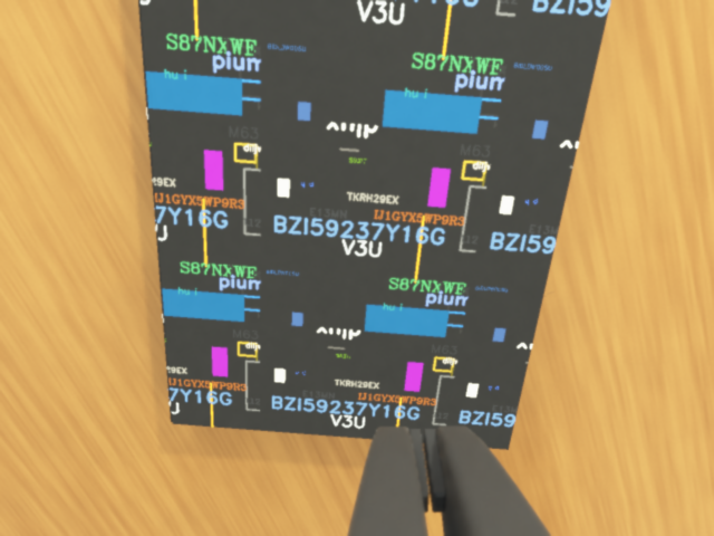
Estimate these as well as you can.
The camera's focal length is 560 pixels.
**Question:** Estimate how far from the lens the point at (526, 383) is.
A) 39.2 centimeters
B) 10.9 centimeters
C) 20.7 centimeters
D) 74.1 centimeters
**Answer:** C)

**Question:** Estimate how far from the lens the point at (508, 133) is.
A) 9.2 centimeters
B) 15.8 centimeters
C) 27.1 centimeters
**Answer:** B)

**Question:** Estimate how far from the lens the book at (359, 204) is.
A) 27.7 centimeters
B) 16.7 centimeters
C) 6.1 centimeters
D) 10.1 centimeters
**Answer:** B)

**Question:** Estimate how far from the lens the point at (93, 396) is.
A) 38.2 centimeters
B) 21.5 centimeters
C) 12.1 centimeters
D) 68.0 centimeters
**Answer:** B)

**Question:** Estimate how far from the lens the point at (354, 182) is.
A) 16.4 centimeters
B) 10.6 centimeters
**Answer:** A)

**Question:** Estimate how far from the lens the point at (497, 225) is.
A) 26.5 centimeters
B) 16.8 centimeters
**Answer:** B)

